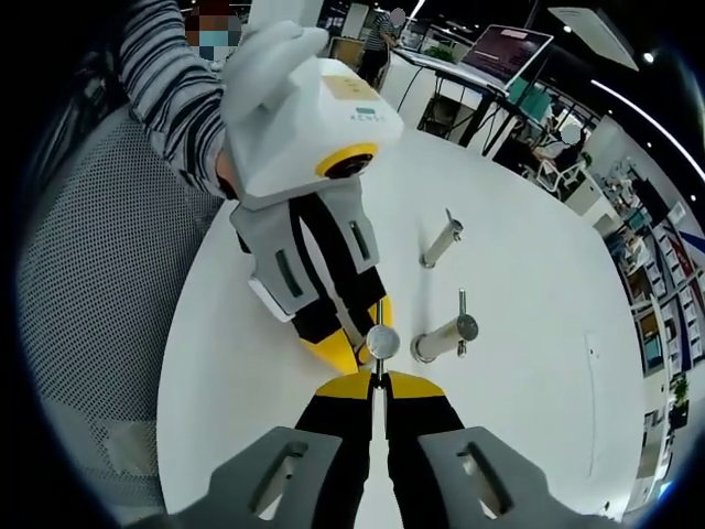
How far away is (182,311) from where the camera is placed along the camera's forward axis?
154 mm

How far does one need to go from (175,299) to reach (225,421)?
0.439ft

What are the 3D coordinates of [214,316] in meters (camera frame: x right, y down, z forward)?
(-0.128, 0.040, 0.161)

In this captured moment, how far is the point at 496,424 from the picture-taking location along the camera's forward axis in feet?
0.544

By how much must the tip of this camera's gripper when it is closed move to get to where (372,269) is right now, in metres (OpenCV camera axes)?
(0.000, -0.062, 0.032)

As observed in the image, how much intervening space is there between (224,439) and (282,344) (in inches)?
3.78

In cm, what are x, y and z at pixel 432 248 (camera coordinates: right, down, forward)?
(6.5, -2.1, 22.6)

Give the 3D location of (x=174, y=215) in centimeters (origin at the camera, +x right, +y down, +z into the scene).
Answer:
(-20.0, -5.6, 17.6)

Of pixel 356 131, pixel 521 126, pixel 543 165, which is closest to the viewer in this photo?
pixel 356 131

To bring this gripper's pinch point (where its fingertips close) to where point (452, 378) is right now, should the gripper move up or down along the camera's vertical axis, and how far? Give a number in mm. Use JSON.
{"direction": "down", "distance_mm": 37}

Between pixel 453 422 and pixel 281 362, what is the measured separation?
0.454 ft

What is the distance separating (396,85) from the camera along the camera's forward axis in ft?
4.663

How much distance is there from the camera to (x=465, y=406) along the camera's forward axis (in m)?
0.172

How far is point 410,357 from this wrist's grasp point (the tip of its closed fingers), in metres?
0.071

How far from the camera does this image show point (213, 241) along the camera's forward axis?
0.195m

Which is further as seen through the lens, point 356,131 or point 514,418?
point 514,418

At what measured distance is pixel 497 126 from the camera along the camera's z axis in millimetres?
1428

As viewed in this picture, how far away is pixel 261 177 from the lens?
0.261 ft

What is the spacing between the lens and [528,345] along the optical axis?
224 millimetres

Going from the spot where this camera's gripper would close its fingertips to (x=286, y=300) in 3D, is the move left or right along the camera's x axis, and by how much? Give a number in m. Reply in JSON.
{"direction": "left", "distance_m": 0.047}

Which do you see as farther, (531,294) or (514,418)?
(531,294)

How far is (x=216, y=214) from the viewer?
22.9 centimetres

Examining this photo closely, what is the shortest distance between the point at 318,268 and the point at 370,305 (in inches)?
3.05

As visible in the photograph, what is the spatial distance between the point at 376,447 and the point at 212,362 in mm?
144

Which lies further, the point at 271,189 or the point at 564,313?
the point at 564,313

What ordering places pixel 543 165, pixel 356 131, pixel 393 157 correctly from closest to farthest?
1. pixel 356 131
2. pixel 393 157
3. pixel 543 165

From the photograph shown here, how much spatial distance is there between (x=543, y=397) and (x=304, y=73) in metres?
0.353
